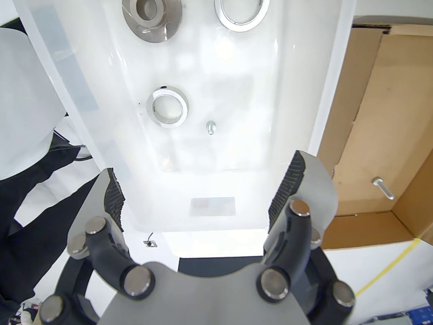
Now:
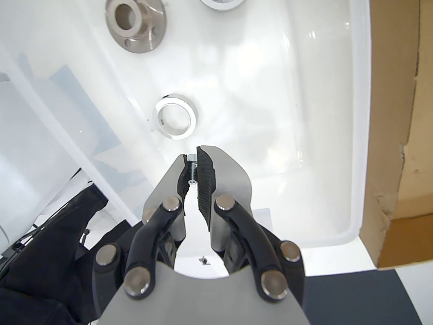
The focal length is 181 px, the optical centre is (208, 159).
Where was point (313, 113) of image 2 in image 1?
[282, 128]
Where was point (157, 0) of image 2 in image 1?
[177, 0]
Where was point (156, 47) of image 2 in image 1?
[166, 40]
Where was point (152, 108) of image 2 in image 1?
[149, 94]
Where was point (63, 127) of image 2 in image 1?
[71, 101]
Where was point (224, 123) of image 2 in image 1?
[210, 121]
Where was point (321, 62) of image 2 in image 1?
[296, 91]
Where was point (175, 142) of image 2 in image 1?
[161, 129]
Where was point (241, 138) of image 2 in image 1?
[222, 137]
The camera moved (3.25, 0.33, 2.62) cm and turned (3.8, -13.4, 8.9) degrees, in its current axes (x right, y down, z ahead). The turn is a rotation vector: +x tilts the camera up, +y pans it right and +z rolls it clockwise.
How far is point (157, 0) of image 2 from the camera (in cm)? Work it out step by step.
Match in image 1: (177, 0)
Lens distortion: too large to triangulate
Estimated depth ≈ 14.5 cm
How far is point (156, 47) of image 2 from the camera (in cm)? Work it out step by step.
Match in image 1: (166, 40)
Lens distortion: small
Corrected for the turn = (166, 40) rotated by (-3.8, 13.4, -8.9) degrees = (194, 64)
Shift in x = 194 - 156 = 38 px
Pixels from centre = 194 - 208 = -14 px
Depth = (focal length * move right - pixels from centre * move ahead) / shift = (181 * 3.25 - (-14) * 2.62) / 38 = (588.25 - (-36.68)) / 38 = 624.93 / 38 = 16.4 cm
